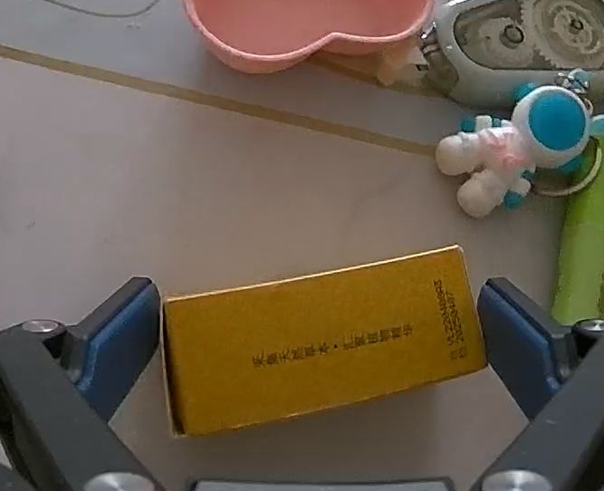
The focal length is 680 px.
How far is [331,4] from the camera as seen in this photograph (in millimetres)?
195

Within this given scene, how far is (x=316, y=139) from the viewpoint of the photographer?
0.640 ft

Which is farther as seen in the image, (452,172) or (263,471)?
(452,172)

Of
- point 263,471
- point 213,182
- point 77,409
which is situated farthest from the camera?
point 213,182

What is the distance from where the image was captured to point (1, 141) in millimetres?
177

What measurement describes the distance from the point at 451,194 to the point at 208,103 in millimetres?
76

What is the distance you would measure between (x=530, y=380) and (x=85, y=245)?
0.380 ft

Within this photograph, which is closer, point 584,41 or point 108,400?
point 108,400

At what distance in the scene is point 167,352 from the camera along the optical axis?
13.2 cm

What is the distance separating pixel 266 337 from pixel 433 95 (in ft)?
0.36

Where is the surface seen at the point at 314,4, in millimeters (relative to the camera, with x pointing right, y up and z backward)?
(4, 72, -194)

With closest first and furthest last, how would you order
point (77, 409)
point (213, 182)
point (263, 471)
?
point (77, 409)
point (263, 471)
point (213, 182)

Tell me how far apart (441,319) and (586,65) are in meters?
0.12

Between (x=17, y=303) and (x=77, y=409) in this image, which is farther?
(x=17, y=303)

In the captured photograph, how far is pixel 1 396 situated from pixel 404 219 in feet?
0.42

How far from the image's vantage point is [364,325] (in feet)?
0.45

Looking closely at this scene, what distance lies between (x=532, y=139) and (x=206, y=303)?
4.27 inches

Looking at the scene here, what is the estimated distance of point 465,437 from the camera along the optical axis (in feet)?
0.58

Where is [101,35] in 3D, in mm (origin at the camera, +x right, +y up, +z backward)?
(-61, 62, -193)

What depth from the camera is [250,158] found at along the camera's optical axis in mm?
190

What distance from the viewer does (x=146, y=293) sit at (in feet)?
0.44

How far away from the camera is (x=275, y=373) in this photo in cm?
13.3

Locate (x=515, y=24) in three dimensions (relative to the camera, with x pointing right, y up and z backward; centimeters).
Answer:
(7.0, 7.0, -20.6)
